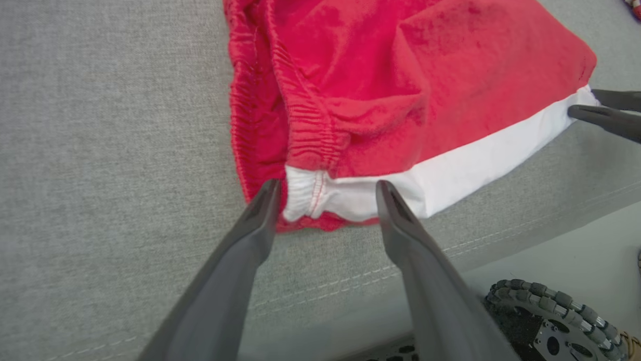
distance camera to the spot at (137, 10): 4.9 inches.
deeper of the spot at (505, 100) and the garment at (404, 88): The spot at (505, 100).
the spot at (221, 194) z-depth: 4.8 inches.
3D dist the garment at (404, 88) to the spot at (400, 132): 1.0 inches.
